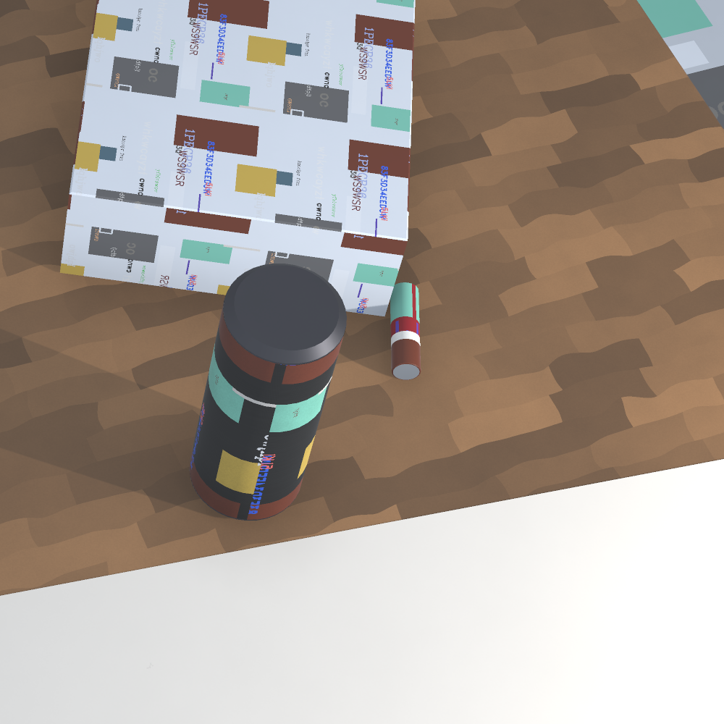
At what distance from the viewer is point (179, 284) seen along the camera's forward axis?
3.829 feet

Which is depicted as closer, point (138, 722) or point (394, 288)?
point (138, 722)

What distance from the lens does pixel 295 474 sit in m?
1.079

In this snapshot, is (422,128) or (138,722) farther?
(422,128)

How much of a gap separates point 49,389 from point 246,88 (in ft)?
0.591

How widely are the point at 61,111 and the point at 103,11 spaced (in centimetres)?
6.6

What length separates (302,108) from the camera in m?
1.170

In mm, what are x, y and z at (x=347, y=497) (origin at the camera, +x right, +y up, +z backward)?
(-7, -64, -1117)

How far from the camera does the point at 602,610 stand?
1.104m

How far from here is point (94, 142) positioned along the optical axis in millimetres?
1134

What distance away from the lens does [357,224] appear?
1133mm

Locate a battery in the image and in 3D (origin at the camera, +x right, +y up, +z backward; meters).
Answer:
(405, 331), at (0.021, 0.015, -1.162)

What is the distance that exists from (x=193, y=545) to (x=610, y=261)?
0.935 feet

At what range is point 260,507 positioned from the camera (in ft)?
3.565

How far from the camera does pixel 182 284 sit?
3.829 feet

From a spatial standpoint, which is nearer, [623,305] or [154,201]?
[154,201]

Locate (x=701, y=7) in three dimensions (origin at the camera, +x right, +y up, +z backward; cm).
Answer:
(34.7, 36.3, -243.0)

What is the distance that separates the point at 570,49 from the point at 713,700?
401 mm
